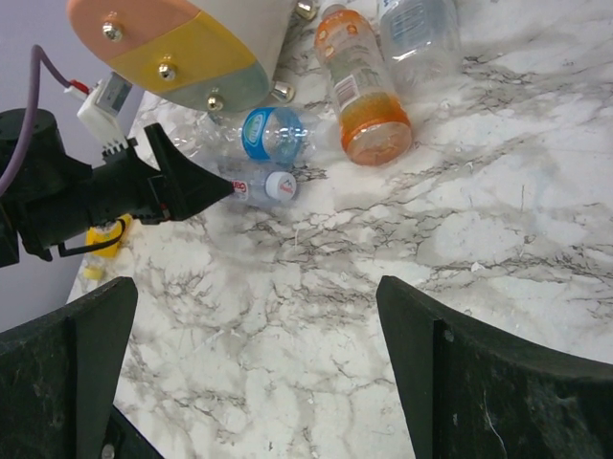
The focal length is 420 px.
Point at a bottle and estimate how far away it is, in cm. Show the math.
Pixel: (373, 119)
Opposite edges: (330, 91), (385, 69)
Span in pixels = √((385 − 330)² + (91 − 69)²) = 59 px
Real span ≈ 5.5 cm
Depth = focal length × real span / span in pixels = 420 × 5.5 / 59 = 39.2 cm
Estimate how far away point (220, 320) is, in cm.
51.0
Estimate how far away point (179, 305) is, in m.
0.574
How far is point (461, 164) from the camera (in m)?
0.363
